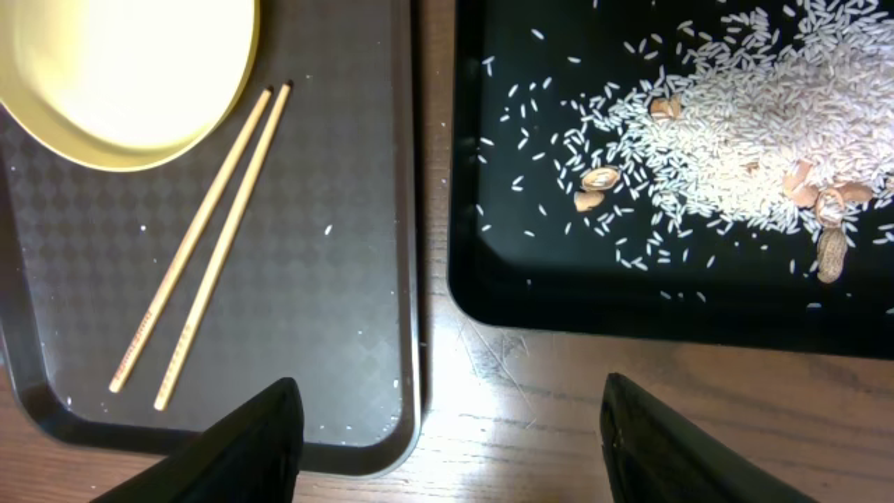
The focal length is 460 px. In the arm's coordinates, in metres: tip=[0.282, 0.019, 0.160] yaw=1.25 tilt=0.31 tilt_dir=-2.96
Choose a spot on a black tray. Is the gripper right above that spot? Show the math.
Black tray: pixel (545, 281)
Where the gripper would land: (489, 263)
Error right in the picture ≈ 0.033 m
Error up in the picture ≈ -0.009 m
Picture right, in the arm's axes = (cos(yaw), sin(yaw)) = (cos(1.25), sin(1.25)) = (0.315, 0.949)
Picture up, in the arm's axes = (-sin(yaw), cos(yaw)) = (-0.949, 0.315)
Move = error right * picture right + error up * picture up = 0.033 * (0.315, 0.949) + (-0.009) * (-0.949, 0.315) = (0.019, 0.028) m
Target = tip + move = (0.282, 0.019) + (0.019, 0.028) = (0.301, 0.047) m
Distance to move = sqrt(0.019^2 + 0.028^2) = 0.034 m
Lined up (within 0.02 m)? 0.034 >= 0.02, so no
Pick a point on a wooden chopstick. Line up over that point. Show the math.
Wooden chopstick: pixel (200, 221)
Where the gripper would land: (489, 263)
Error right in the picture ≈ -0.183 m
Error up in the picture ≈ 0.020 m
Picture right, in the arm's axes = (cos(yaw), sin(yaw)) = (cos(1.25), sin(1.25)) = (0.315, 0.949)
Picture up, in the arm's axes = (-sin(yaw), cos(yaw)) = (-0.949, 0.315)
Move = error right * picture right + error up * picture up = -0.183 * (0.315, 0.949) + 0.020 * (-0.949, 0.315) = (-0.077, -0.167) m
Target = tip + move = (0.282, 0.019) + (-0.077, -0.167) = (0.205, -0.148) m
Distance to move = sqrt((-0.077)^2 + (-0.167)^2) = 0.184 m
Already lined up (within 0.02 m)? 0.184 >= 0.02, so no
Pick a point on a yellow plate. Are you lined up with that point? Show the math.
Yellow plate: pixel (126, 70)
Where the gripper would land: (489, 263)
Error right in the picture ≈ -0.222 m
Error up in the picture ≈ 0.112 m
Picture right, in the arm's axes = (cos(yaw), sin(yaw)) = (cos(1.25), sin(1.25)) = (0.315, 0.949)
Picture up, in the arm's axes = (-sin(yaw), cos(yaw)) = (-0.949, 0.315)
Move = error right * picture right + error up * picture up = -0.222 * (0.315, 0.949) + 0.112 * (-0.949, 0.315) = (-0.176, -0.175) m
Target = tip + move = (0.282, 0.019) + (-0.176, -0.175) = (0.106, -0.156) m
Distance to move = sqrt((-0.176)^2 + (-0.175)^2) = 0.248 m
Lined up (within 0.02 m)? 0.248 >= 0.02, so no
